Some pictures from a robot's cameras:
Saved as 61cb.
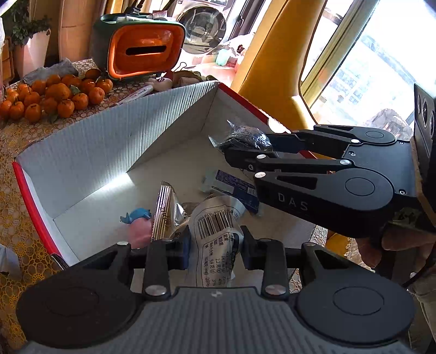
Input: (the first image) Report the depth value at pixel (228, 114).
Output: 292 mm.
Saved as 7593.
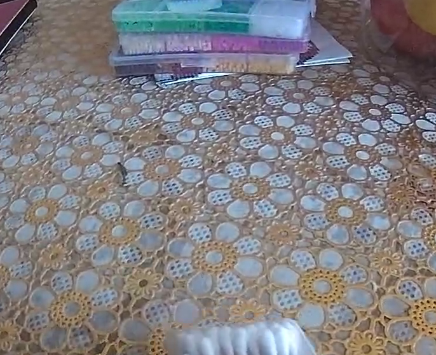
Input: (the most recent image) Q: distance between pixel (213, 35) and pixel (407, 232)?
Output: 177 mm.
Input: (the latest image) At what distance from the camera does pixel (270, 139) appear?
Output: 266 mm.
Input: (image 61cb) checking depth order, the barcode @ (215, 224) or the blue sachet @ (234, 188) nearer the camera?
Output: The barcode.
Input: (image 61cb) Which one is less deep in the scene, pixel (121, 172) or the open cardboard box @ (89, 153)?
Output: The open cardboard box @ (89, 153).
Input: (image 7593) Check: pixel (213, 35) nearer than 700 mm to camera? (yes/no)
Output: Yes.
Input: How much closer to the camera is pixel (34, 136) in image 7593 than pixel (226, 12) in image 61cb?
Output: 1285 mm.
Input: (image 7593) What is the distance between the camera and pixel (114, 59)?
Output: 322 mm.
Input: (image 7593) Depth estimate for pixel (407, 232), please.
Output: 211 mm.
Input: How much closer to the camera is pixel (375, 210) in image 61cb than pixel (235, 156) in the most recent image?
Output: 184 mm.
